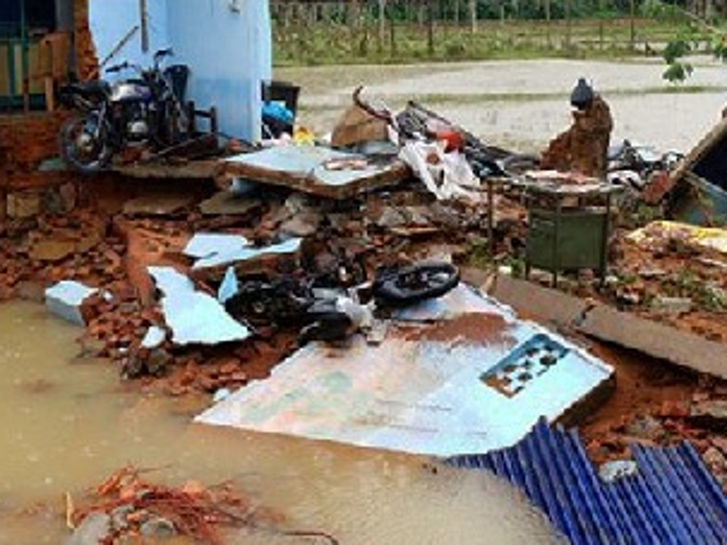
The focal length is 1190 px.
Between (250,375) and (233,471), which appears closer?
(233,471)

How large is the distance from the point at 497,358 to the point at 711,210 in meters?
5.06

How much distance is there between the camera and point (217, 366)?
8.77 m

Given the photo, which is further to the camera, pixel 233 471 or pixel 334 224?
pixel 334 224

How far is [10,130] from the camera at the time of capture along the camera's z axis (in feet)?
38.6

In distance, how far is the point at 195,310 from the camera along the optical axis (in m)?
9.19

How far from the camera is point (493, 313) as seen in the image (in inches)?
340

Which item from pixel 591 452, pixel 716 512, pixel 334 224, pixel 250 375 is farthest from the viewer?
pixel 334 224

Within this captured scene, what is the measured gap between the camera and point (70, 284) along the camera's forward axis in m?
10.4

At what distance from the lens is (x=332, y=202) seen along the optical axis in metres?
10.5

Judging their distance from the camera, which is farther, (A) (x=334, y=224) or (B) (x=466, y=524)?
(A) (x=334, y=224)

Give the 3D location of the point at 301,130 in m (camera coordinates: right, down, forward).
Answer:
(-0.79, -1.80, 15.02)

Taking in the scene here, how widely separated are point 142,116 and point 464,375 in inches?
199

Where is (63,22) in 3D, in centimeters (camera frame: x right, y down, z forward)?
(-320, -267, 1268)

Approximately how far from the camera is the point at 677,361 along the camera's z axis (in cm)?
779

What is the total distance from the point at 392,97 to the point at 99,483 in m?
21.2

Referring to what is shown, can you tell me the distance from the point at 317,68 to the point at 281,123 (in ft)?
71.1

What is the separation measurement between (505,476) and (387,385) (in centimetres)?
131

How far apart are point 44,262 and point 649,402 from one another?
19.4 ft

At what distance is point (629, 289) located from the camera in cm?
894

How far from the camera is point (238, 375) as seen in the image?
8630 millimetres

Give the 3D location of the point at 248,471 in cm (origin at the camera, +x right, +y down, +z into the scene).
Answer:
(-69, 120, 730)

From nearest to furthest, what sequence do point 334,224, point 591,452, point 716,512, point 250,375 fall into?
point 716,512
point 591,452
point 250,375
point 334,224
